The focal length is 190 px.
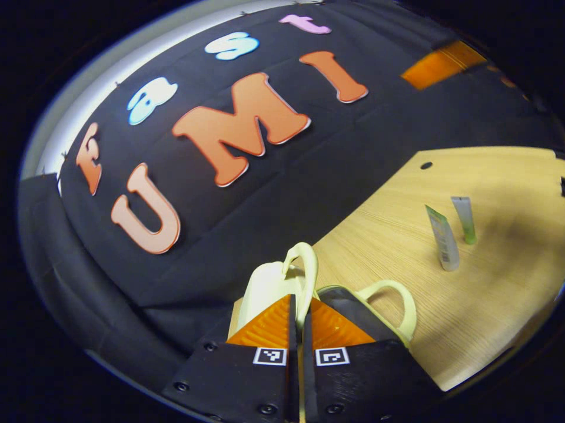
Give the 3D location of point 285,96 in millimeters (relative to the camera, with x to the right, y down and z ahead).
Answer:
(1, -445, 531)

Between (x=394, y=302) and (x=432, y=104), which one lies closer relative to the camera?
(x=394, y=302)

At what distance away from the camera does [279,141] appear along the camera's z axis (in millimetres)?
581

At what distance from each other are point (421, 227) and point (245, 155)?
57.9 cm

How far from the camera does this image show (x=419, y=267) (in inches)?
12.30

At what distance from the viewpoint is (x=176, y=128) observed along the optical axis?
1.673ft

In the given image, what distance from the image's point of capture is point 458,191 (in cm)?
36.8

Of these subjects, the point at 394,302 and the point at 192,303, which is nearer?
the point at 394,302

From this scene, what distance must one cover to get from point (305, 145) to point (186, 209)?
0.48 meters

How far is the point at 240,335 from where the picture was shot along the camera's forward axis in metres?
0.08

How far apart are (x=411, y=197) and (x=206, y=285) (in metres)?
0.90

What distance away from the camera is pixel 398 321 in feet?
0.79

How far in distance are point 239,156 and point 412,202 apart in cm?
59.1

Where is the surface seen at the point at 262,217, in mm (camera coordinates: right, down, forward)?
(-69, 22, 652)

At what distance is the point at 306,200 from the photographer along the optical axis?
0.66 m

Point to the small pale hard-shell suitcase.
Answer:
(269,288)

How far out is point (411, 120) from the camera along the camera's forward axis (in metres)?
0.59

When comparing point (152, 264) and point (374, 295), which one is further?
point (152, 264)
